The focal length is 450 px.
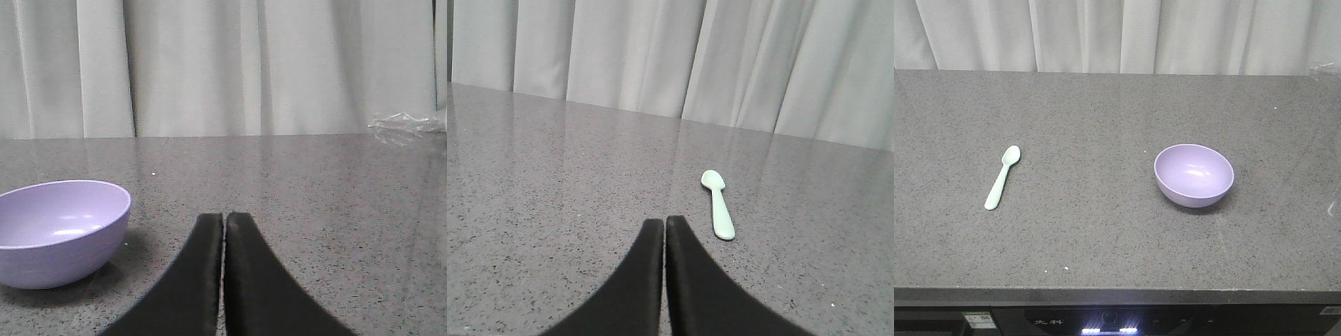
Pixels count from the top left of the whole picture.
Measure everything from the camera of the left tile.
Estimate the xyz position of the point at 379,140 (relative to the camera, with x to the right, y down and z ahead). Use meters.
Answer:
(0.267, -0.047, 0.772)

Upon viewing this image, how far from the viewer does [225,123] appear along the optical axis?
83.4 centimetres

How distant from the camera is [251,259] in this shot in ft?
0.308

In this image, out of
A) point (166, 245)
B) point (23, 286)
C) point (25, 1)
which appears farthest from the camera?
point (25, 1)

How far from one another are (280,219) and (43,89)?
539 millimetres

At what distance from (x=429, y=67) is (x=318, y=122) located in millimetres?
214

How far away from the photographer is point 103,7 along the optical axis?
29.74 inches

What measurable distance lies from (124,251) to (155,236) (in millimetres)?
39

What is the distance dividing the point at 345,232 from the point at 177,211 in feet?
0.608

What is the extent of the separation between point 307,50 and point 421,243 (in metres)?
0.452

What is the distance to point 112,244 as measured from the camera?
0.370 metres

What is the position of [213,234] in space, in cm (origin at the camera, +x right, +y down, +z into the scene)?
(-0.2, 1.5, 10.4)

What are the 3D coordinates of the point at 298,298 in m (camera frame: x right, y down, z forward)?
(0.013, 0.023, 0.081)

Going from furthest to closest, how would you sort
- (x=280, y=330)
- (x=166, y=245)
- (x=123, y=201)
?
(x=166, y=245)
(x=123, y=201)
(x=280, y=330)

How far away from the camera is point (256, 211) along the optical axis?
1.686 feet

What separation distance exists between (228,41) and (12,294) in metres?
0.560

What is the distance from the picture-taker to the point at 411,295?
360mm

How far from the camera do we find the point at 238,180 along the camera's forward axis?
2.016 feet

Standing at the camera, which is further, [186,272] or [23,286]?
[23,286]

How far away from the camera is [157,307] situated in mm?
76

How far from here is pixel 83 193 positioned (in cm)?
44.1

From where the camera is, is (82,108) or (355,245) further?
(82,108)

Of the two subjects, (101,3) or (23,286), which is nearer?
(23,286)
